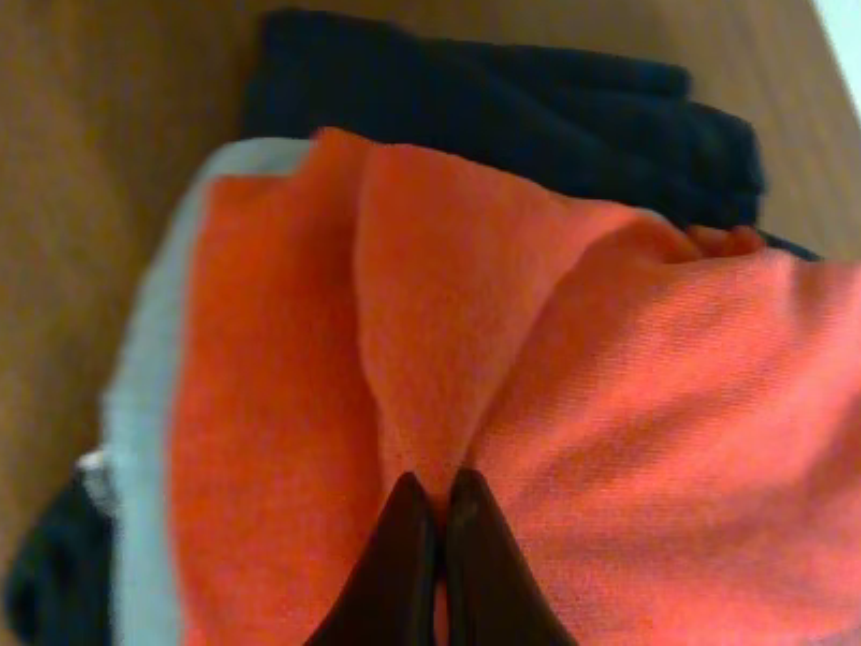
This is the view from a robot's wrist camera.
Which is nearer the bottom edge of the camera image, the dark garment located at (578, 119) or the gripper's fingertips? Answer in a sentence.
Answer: The gripper's fingertips are closer to the bottom edge than the dark garment located at (578, 119).
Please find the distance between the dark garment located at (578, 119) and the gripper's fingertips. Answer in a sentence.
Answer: Distance from the claw tips to the dark garment located at (578, 119) is estimated at 218 millimeters.
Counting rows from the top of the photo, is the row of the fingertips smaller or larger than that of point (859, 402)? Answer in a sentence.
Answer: The row number is larger for the fingertips.
